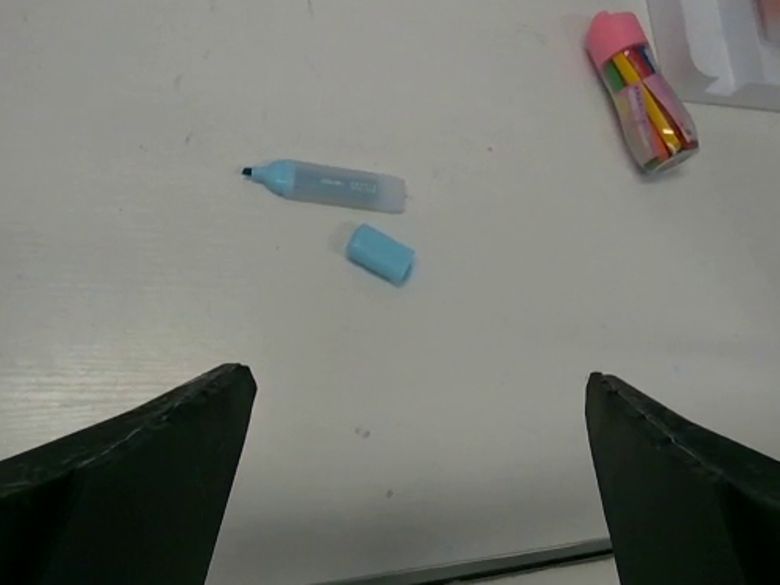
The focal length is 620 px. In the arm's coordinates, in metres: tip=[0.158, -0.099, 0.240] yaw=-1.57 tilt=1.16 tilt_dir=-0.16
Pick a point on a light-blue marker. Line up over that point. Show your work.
Light-blue marker: pixel (309, 183)
Where the gripper would land: (295, 435)
Gap right in the image ≈ -0.003 m
Gap up in the image ≈ 0.155 m
Image right, in the arm's axes = (cos(yaw), sin(yaw)) = (cos(-1.57), sin(-1.57)) = (0.001, -1.000)
Image up, in the arm's axes = (-sin(yaw), cos(yaw)) = (1.000, 0.001)
Move = gap right × image right + gap up × image up = -0.003 × (0.001, -1.000) + 0.155 × (1.000, 0.001) = (0.155, 0.003) m
Target = tip + move = (0.158, -0.099) + (0.155, 0.003) = (0.313, -0.096) m
Length of the move = √(0.155² + 0.003²) = 0.155 m
Lined up already (within 0.02 m)? 0.155 ≥ 0.02, so no
